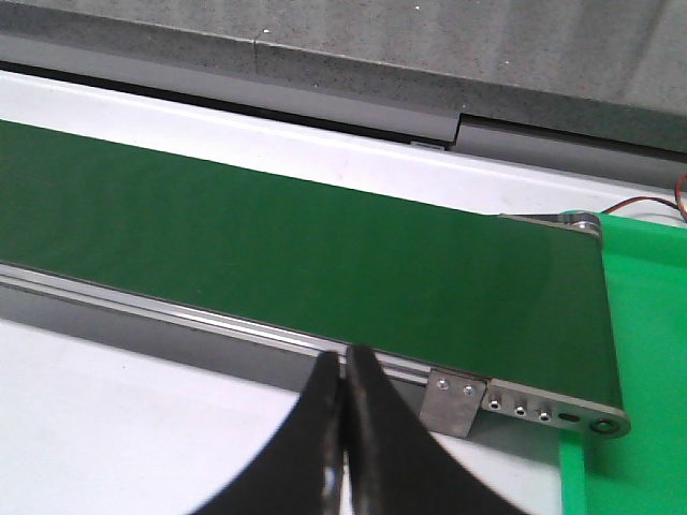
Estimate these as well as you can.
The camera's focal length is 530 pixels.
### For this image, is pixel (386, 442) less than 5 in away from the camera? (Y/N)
Y

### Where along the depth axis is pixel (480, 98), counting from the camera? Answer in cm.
52.5 cm

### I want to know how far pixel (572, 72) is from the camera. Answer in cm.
53.6 cm

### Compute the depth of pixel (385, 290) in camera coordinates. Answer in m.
0.353 m

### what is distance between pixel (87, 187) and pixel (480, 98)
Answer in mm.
366 mm

